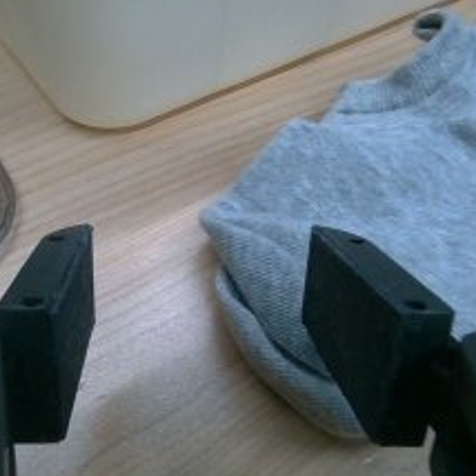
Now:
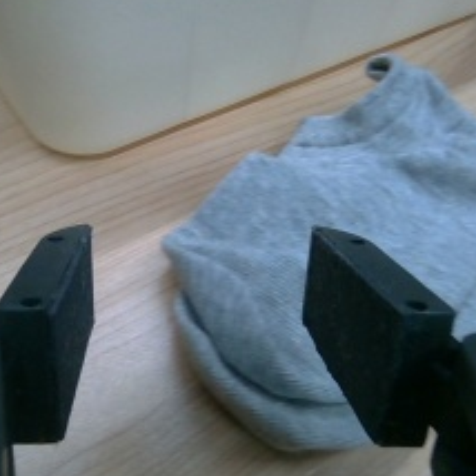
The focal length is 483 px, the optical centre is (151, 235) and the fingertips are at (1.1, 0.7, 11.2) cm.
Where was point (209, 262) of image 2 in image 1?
[252, 236]
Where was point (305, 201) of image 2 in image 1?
[353, 170]
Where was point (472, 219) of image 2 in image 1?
out of view
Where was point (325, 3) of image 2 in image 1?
out of view
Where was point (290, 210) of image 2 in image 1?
[336, 179]
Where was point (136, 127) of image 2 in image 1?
[165, 100]
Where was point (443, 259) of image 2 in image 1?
out of view
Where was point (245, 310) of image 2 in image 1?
[294, 286]
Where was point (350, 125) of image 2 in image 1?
[398, 89]
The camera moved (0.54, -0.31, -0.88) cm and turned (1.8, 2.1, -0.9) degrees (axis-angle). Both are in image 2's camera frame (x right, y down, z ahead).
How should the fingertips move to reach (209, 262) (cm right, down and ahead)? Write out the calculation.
Same point in image 1: (252, 236)
Lens distortion: small
With the camera's turn undone = (252, 236) rotated by (-1.8, -2.1, 0.9) degrees = (234, 253)
Shift in x = 234 - 209 = 25 px
Pixels from centre = 234 - 151 = 83 px
Depth = (focal length × move right - pixels from centre × move ahead) / shift = (483 × 0.54 - 83 × (-0.88)) / 25 = (260.82 - (-73.04)) / 25 = 333.86 / 25 = 13.4 cm
Right of the camera = (x - centre x) × depth / focal length = (209 - 151) × 13.4 / 483 = 1.6 cm
Down from the camera = (y - centre y) × depth / focal length = (262 - 235) × 13.4 / 483 = 0.7 cm
Offset = (right, down, depth) - fingertips = (1.6, 0.7, 13.4) - (1.1, 0.7, 11.2) = (0.5, 0.0, 2.2) cm
Between the fingers? no
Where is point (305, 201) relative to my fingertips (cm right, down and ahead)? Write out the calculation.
Same point in image 1: (353, 170)
Lens distortion: small
With the camera's turn undone = (353, 170) rotated by (-1.8, -2.1, 0.9) degrees = (333, 189)
Shift in x = 333 - 305 = 28 px
Pixels from centre = 333 - 151 = 182 px
Depth = (focal length × move right - pixels from centre × move ahead) / shift = (483 × 0.54 - 182 × (-0.88)) / 28 = (260.82 - (-160.16)) / 28 = 420.98 / 28 = 15.0 cm
Right of the camera = (x - centre x) × depth / focal length = (305 - 151) × 15.0 / 483 = 4.8 cm
Down from the camera = (y - centre y) × depth / focal length = (201 - 235) × 15.0 / 483 = -1.1 cm
Offset = (right, down, depth) - fingertips = (4.8, -1.1, 15.0) - (1.1, 0.7, 11.2) = (3.7, -1.8, 3.8) cm
Between the fingers? no
